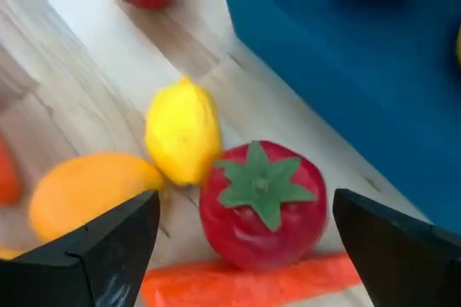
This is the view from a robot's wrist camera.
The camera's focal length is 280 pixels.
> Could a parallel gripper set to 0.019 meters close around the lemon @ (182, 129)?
No.
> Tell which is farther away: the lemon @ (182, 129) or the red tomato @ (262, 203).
Looking at the lemon @ (182, 129) and the red tomato @ (262, 203), the one further back is the lemon.
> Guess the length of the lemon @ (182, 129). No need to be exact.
Tip to tip, the lemon @ (182, 129) measures about 7 centimeters.
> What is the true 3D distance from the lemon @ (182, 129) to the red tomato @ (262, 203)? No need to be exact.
Between the lemon @ (182, 129) and the red tomato @ (262, 203), the distance is 6 centimeters.
